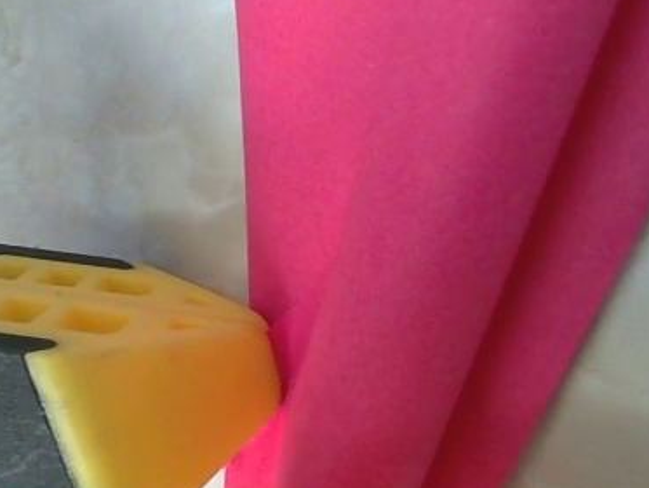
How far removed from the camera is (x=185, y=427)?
0.092 metres

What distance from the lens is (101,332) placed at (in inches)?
4.00

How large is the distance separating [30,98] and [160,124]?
63 mm

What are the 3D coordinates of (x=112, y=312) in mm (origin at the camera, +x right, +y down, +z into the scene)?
(-33, 11, 104)

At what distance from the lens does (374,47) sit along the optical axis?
0.091 meters

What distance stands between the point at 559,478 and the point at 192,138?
8.4cm

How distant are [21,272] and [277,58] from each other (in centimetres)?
5.9

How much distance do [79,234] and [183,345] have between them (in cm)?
8.4

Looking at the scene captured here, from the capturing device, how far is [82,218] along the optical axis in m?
0.164

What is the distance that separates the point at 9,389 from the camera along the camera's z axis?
8.1cm

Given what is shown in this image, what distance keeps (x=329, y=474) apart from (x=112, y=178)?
9.4cm

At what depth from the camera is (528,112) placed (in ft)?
0.215

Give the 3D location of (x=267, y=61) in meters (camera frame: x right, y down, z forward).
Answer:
(-0.009, -0.028, 0.107)

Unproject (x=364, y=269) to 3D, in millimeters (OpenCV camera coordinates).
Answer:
(4, 3, 76)

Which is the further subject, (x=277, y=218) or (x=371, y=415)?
(x=277, y=218)

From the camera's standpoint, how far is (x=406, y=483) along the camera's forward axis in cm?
8.2

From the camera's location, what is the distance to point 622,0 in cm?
6.7

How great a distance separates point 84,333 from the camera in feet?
0.311

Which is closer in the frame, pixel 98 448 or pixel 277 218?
pixel 98 448

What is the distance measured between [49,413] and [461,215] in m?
0.053
